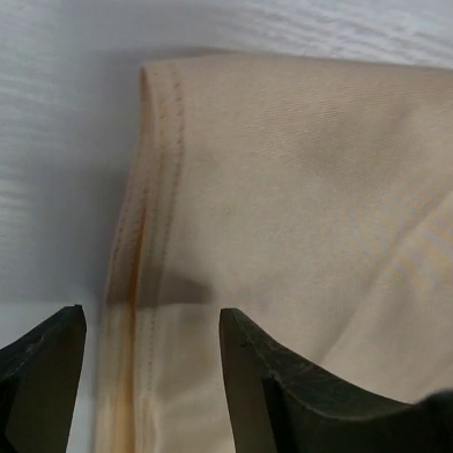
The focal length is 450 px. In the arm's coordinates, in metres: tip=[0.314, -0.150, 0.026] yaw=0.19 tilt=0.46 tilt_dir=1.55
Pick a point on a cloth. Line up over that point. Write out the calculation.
Cloth: pixel (343, 201)
Spot straight below the gripper: (149, 302)
Error right in the picture ≈ 0.065 m
Error up in the picture ≈ 0.034 m
Picture right, in the arm's axes = (cos(yaw), sin(yaw)) = (cos(0.19), sin(0.19)) = (0.982, 0.189)
Picture up, in the arm's axes = (-sin(yaw), cos(yaw)) = (-0.189, 0.982)
Move = error right * picture right + error up * picture up = 0.065 * (0.982, 0.189) + 0.034 * (-0.189, 0.982) = (0.057, 0.046) m
Target = tip + move = (0.314, -0.150) + (0.057, 0.046) = (0.371, -0.104) m
Length of the move = sqrt(0.057^2 + 0.046^2) = 0.073 m
Already lined up (within 0.02 m)? 0.073 >= 0.02, so no
